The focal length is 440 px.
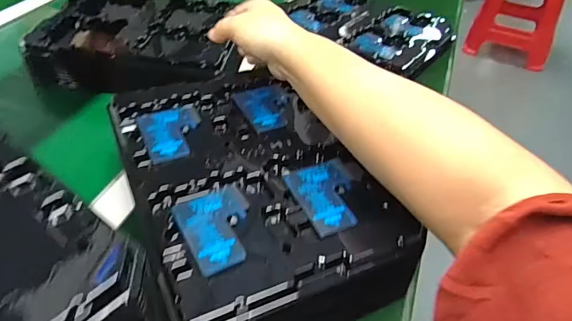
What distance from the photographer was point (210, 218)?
362 mm

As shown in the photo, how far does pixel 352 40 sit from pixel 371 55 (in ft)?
0.17

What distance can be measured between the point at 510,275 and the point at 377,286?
0.780 ft

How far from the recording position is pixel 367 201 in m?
0.38

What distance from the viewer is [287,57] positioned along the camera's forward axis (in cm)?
38.8

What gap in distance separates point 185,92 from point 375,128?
0.808 ft

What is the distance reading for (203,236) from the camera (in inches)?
13.68

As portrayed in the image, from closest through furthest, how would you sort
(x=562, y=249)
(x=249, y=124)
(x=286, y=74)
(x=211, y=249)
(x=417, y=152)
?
1. (x=562, y=249)
2. (x=417, y=152)
3. (x=211, y=249)
4. (x=286, y=74)
5. (x=249, y=124)

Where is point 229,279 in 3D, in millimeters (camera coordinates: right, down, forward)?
(-41, 87, 321)

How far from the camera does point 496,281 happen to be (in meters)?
0.24

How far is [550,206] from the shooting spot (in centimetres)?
23.4

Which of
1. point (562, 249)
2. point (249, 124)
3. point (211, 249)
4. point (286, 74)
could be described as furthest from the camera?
point (249, 124)

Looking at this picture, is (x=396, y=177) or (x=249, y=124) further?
(x=249, y=124)

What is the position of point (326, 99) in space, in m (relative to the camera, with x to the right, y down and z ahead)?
(0.033, -0.050, 0.364)

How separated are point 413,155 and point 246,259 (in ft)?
0.47

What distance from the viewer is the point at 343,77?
0.35 m

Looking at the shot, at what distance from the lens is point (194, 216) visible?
1.191 ft

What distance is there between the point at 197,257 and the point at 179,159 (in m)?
0.12

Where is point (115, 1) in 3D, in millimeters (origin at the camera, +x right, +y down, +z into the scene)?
(-285, -265, 737)

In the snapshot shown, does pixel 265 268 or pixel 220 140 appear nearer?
pixel 265 268

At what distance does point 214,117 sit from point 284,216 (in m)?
0.15

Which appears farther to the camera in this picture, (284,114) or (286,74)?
(284,114)

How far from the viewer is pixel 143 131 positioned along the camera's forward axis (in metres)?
0.44
